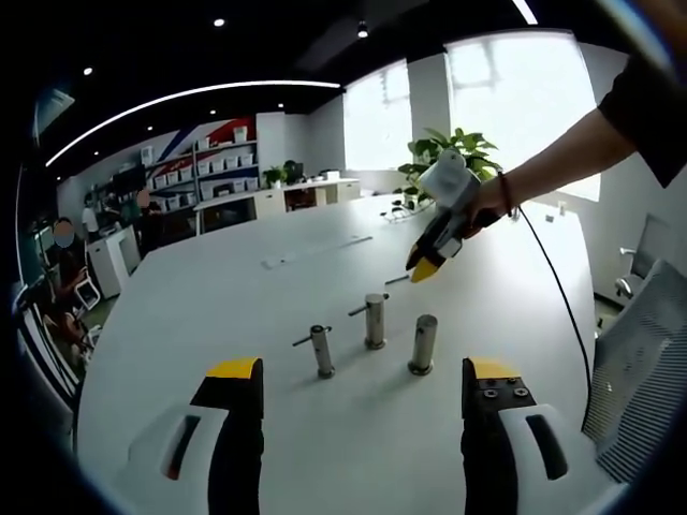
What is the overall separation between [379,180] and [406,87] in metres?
1.663

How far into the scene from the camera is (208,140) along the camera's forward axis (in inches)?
143.88

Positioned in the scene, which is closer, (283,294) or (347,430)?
(347,430)

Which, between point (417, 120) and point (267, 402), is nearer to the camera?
point (267, 402)

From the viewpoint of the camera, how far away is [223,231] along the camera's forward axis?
0.836 metres

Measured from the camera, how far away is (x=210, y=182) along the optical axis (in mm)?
3915

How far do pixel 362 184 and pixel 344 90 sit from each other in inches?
83.64

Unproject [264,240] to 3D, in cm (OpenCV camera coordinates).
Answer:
(-28.9, -6.3, 65.9)

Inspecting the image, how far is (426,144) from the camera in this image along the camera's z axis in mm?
762

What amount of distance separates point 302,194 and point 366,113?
1.885 m

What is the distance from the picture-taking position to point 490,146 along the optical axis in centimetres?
65.3

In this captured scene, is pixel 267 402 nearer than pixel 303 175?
Yes

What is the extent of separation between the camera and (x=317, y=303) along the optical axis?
1.124 ft

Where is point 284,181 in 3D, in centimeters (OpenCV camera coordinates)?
(-115.7, -125.5, 331.0)

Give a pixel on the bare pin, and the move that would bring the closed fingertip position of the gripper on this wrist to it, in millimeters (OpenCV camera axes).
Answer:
(424, 343), offset (57, 17, 77)

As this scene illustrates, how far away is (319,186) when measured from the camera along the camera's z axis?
334.5 cm

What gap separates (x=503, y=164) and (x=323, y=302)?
8.203 ft

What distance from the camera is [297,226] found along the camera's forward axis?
784 millimetres
